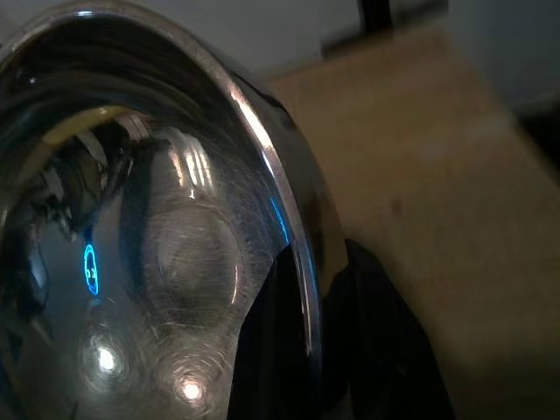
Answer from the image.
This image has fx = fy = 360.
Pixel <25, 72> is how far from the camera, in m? 0.115 metres
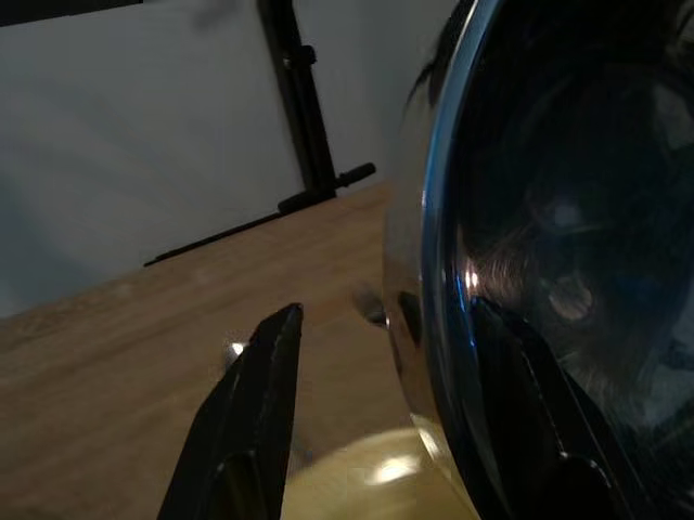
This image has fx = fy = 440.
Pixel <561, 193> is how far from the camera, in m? 0.128 metres
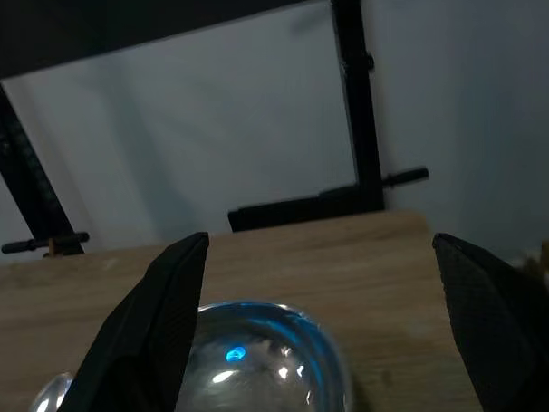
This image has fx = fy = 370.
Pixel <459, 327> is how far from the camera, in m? 0.093 metres
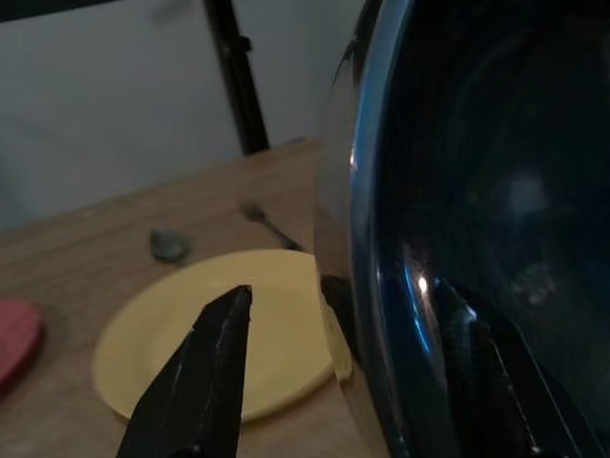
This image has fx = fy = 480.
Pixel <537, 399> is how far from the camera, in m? 0.070 metres
